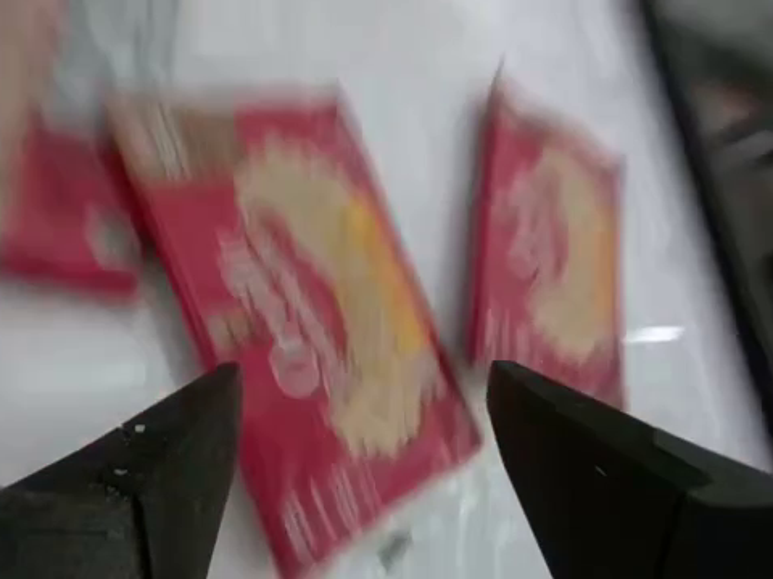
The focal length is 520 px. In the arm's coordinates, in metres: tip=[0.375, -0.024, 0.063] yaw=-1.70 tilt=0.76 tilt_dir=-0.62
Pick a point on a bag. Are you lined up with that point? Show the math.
Bag: at (327, 322)
Where the gripper would land if lowered straight down: (292, 397)
Offset right in the image: about 0.012 m
Offset up in the image: about 0.023 m
Image right, in the arm's axes = (cos(yaw), sin(yaw)) = (cos(-1.70), sin(-1.70)) = (-0.129, -0.992)
Image up, in the arm's axes = (-sin(yaw), cos(yaw)) = (0.992, -0.129)
Move = offset right * image right + offset up * image up = 0.012 * (-0.129, -0.992) + 0.023 * (0.992, -0.129) = (0.021, -0.015) m
Goal = tip + move = (0.375, -0.024) + (0.021, -0.015) = (0.396, -0.039) m
Length of the move = sqrt(0.021^2 + (-0.015)^2) = 0.026 m
Lined up (within 0.02 m)? 0.026 >= 0.02, so no
